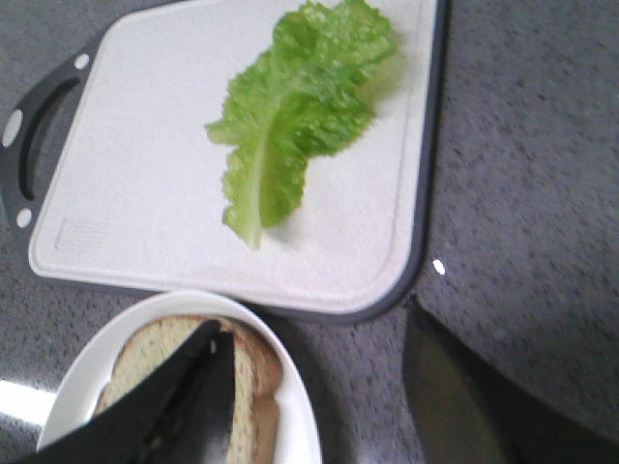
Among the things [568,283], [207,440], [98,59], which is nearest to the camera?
[207,440]

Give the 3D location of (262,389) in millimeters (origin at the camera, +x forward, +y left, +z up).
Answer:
(233, 21, -82)

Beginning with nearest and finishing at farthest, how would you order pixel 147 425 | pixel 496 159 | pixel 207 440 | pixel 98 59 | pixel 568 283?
pixel 147 425, pixel 207 440, pixel 568 283, pixel 496 159, pixel 98 59

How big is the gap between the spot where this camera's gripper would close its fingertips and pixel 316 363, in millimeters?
139

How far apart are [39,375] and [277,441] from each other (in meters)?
0.192

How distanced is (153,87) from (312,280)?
0.225 meters

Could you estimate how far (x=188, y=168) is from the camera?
1.096 feet

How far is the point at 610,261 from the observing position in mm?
212

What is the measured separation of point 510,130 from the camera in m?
0.253

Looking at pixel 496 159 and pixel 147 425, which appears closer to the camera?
pixel 147 425

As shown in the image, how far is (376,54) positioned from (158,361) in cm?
20.7

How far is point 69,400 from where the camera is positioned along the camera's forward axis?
0.290m

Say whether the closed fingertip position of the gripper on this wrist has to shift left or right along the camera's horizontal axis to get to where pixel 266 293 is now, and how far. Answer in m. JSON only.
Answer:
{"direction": "left", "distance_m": 0.026}

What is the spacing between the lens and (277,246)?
27.9 cm

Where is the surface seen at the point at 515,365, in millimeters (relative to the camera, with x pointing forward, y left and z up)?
(212, -92, -64)

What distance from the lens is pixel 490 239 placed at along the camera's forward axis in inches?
9.30

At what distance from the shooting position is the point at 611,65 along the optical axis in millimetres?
244

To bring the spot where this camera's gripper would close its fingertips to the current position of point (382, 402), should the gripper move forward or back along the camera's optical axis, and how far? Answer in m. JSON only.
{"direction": "forward", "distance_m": 0.112}

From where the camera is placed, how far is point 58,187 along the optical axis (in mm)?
386

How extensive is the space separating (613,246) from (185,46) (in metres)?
0.328

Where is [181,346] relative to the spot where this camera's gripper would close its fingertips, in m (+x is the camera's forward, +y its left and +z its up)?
(-0.018, 0.029, 0.006)

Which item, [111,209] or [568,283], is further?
[111,209]

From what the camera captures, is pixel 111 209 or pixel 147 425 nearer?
pixel 147 425

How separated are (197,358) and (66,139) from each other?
1.249 ft

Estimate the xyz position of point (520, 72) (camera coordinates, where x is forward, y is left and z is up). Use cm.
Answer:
(26.3, -11.7, 8.2)

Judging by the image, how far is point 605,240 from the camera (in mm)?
215

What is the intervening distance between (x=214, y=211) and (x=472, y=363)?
0.242 m
